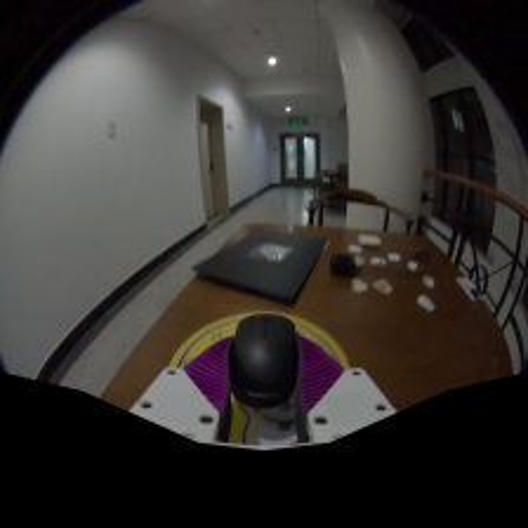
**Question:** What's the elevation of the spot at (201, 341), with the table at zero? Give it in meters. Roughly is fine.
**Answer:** 0.00 m

